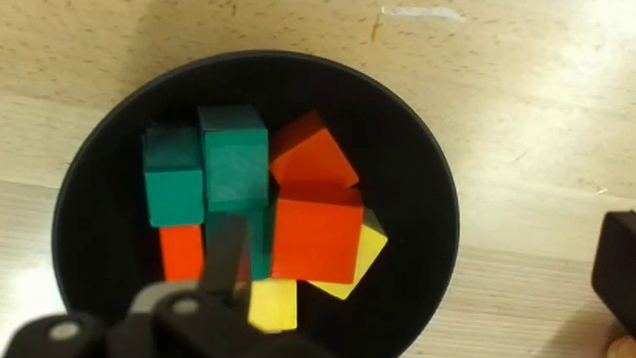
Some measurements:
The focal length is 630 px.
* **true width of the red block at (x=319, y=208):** 0.037 meters.
